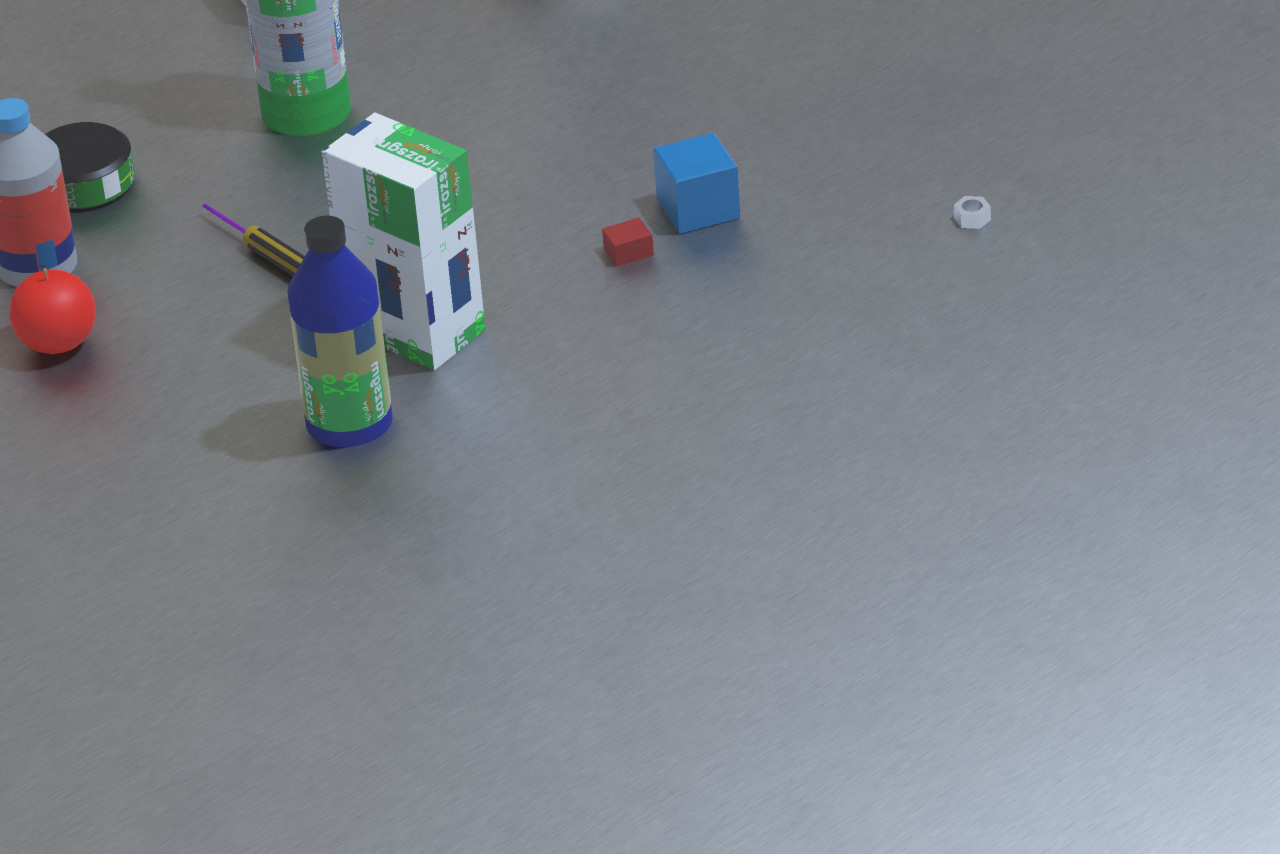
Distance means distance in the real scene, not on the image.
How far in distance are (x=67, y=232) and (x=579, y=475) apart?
508mm

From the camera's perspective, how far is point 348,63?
3775mm

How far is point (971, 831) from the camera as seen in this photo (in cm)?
299.0

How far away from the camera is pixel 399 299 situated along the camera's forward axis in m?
3.408

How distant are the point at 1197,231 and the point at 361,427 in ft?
2.270

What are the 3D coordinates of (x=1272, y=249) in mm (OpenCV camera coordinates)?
(499, -140, 3487)

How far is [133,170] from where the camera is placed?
11.970 ft

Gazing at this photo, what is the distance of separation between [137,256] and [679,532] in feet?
1.901

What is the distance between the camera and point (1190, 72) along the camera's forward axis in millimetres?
3687

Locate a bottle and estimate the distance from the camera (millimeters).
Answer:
(31, 199), 3495 millimeters

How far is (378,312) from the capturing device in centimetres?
331.6

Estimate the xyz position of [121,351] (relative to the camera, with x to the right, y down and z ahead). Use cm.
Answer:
(-40.8, -5.9, 347.3)

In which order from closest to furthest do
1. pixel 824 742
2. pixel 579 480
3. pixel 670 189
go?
pixel 824 742
pixel 579 480
pixel 670 189

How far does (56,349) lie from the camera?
3.454m

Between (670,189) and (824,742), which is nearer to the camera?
(824,742)

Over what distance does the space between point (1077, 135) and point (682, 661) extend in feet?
2.331

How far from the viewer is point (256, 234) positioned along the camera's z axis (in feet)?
11.660

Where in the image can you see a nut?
(972,212)

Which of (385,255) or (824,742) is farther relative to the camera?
(385,255)
